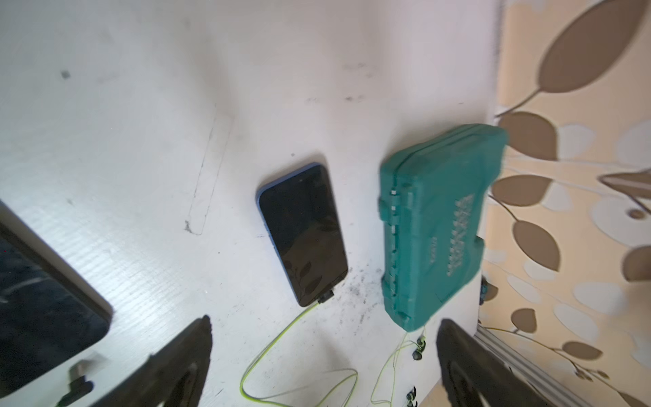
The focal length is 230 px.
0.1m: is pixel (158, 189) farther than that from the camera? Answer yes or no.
yes

